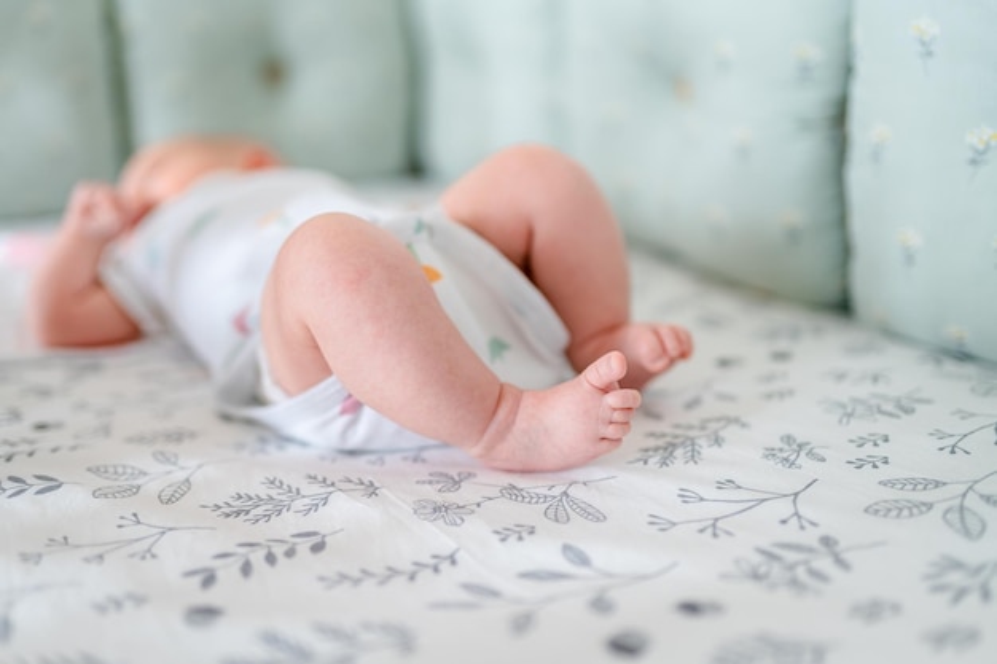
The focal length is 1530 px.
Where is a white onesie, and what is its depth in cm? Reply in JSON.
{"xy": [234, 265], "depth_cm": 100.6}
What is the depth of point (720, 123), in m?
1.122
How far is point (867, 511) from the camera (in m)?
0.746
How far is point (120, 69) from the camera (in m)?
1.437
